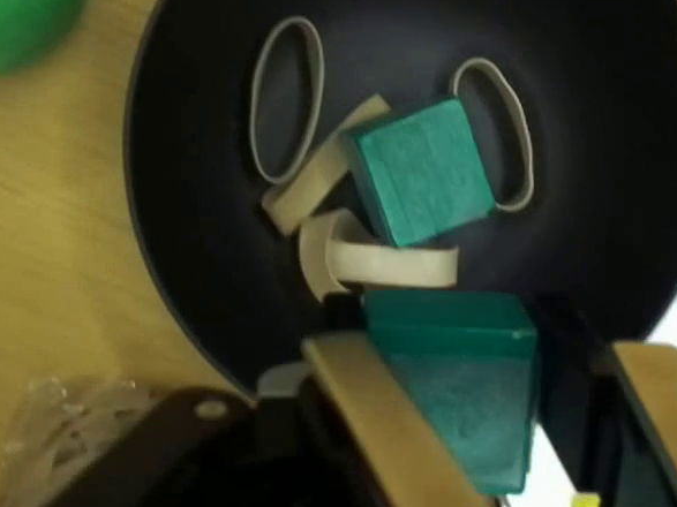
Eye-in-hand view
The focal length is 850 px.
[request] Confirm or deny: the teal block @ (422, 183) is wider than 9.2 cm.
A. Yes
B. No
[reply] B.
[request] What depth does the camera see the teal block @ (422, 183) at?
A. 27.3 cm
B. 16.3 cm
C. 45.5 cm
D. 9.8 cm
[reply] A.
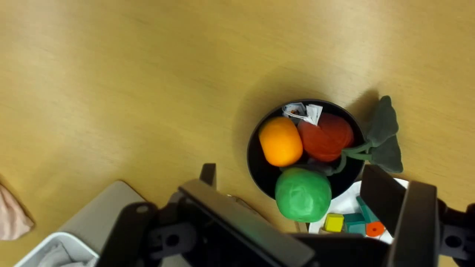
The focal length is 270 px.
[request] Confirm or deny: the red fruit @ (327, 137) is wider than 10 cm.
A. No
B. Yes
[reply] A.
[request] What depth does the camera see the red fruit @ (327, 137) at?
A. 129.1 cm
B. 85.3 cm
C. 37.2 cm
D. 56.3 cm
[reply] C.
